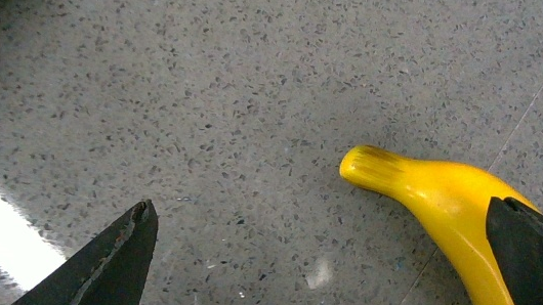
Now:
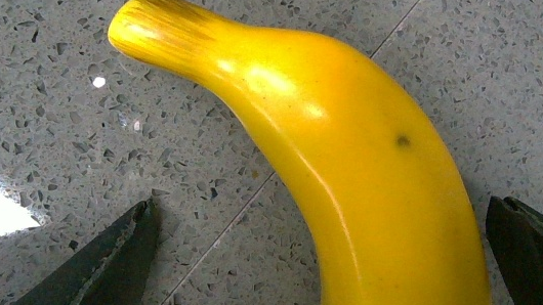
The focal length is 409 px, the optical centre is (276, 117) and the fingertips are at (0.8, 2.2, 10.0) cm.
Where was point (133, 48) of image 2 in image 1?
[358, 179]
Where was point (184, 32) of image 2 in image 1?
[386, 168]
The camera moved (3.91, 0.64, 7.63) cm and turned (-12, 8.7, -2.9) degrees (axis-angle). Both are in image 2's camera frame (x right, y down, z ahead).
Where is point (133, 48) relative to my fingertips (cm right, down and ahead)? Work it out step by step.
Same point in image 1: (358, 179)
Lens distortion: small
Corrected for the turn = (358, 179) rotated by (12, -8.7, 2.9) degrees = (293, 95)
Shift in x = 293 - 133 = 160 px
Pixels from centre = 293 - 276 = 17 px
Depth = (focal length * move right - pixels from centre * move ahead) / shift = (409 * 3.91 - 17 * 7.63) / 160 = (1599.19 - 129.71) / 160 = 1469.48 / 160 = 9.2 cm
Right of the camera = (x - centre x) * depth / focal length = (133 - 276) * 9.2 / 409 = -3.2 cm
Down from the camera = (y - centre y) * depth / focal length = (48 - 117) * 9.2 / 409 = -1.6 cm
Offset = (right, down, depth) - fingertips = (-3.2, -1.6, 9.2) - (0.8, 2.2, 10.0) = (-4.0, -3.8, -0.8) cm
If I closed now, would that point be between the fingertips? no
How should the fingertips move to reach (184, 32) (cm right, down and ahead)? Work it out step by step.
Same point in image 1: (386, 168)
Lens distortion: small
Corrected for the turn = (386, 168) rotated by (12, -8.7, 2.9) degrees = (321, 85)
Shift in x = 321 - 184 = 137 px
Pixels from centre = 321 - 276 = 45 px
Depth = (focal length * move right - pixels from centre * move ahead) / shift = (409 * 3.91 - 45 * 7.63) / 137 = (1599.19 - 343.35) / 137 = 1255.84 / 137 = 9.2 cm
Right of the camera = (x - centre x) * depth / focal length = (184 - 276) * 9.2 / 409 = -2.1 cm
Down from the camera = (y - centre y) * depth / focal length = (32 - 117) * 9.2 / 409 = -1.9 cm
Offset = (right, down, depth) - fingertips = (-2.1, -1.9, 9.2) - (0.8, 2.2, 10.0) = (-2.9, -4.1, -0.8) cm
If I closed now, would that point be between the fingertips? no
